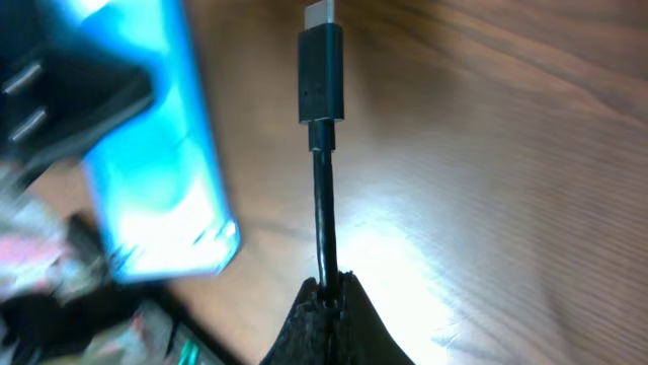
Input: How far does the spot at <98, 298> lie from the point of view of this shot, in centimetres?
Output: 45.9
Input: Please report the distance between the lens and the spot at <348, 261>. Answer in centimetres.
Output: 29.9
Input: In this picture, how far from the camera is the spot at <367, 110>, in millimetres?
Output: 271
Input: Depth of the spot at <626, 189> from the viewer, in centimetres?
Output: 19.8
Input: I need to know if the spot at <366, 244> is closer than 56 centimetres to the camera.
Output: yes
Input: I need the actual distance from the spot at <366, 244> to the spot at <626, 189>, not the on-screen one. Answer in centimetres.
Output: 17.9
